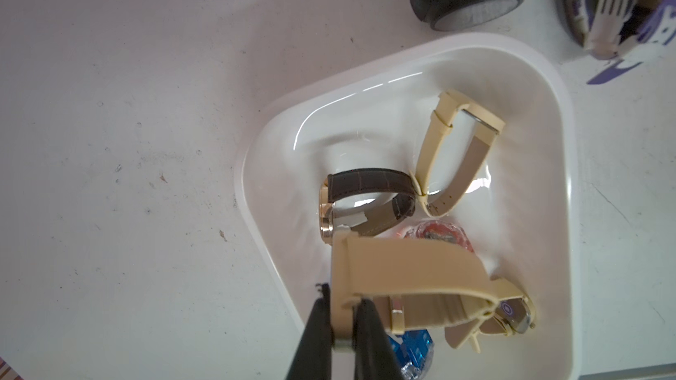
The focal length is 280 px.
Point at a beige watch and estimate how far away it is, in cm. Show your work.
Location: (453, 102)
Edges: (420, 201), (476, 103)
Span in the image = sqrt((476 - 420)^2 + (201 - 103)^2) = 113 px
Physical span: about 6.8 cm
Depth = focal length * physical span / span in the image = 280 * 6.8 / 113 = 16.8 cm
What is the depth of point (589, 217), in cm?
20.7
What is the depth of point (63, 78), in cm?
19.4
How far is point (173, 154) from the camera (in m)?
0.21
